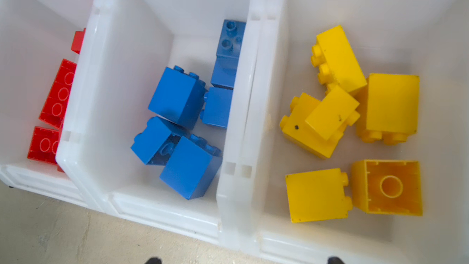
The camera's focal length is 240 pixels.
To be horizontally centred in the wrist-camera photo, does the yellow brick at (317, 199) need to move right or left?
left
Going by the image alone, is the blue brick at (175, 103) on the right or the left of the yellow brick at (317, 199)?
left
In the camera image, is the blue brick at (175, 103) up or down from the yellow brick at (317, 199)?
up
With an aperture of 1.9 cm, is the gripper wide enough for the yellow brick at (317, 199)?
nope
